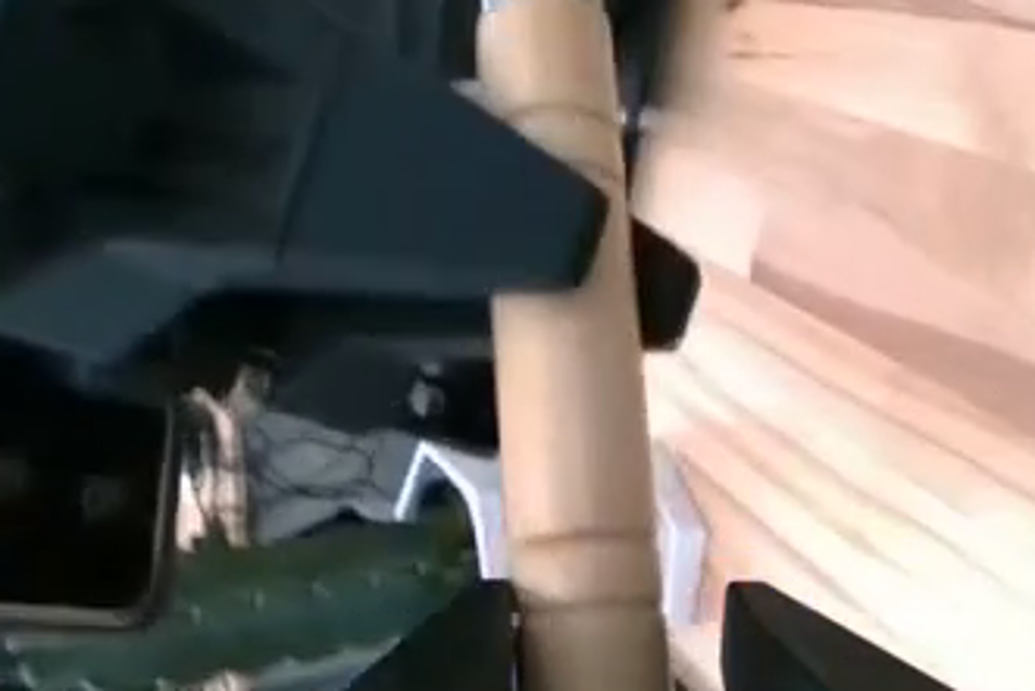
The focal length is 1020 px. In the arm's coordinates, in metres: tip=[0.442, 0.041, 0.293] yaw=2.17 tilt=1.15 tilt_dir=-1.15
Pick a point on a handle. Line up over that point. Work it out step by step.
Handle: pixel (564, 336)
Going straight down, the gripper lands at: (627, 635)
Error right in the image ≈ -0.007 m
Error up in the image ≈ 0.032 m
Image right, in the arm's axes = (cos(yaw), sin(yaw)) = (cos(2.17), sin(2.17)) = (-0.564, 0.826)
Image up, in the arm's axes = (-sin(yaw), cos(yaw)) = (-0.826, -0.564)
Move = error right × image right + error up × image up = -0.007 × (-0.564, 0.826) + 0.032 × (-0.826, -0.564) = (-0.022, -0.024) m
Target = tip + move = (0.442, 0.041) + (-0.022, -0.024) = (0.420, 0.017) m
Length of the move = √((-0.022)² + (-0.024)²) = 0.033 m
Lined up before the move (within 0.02 m)? 0.033 ≥ 0.02, so no
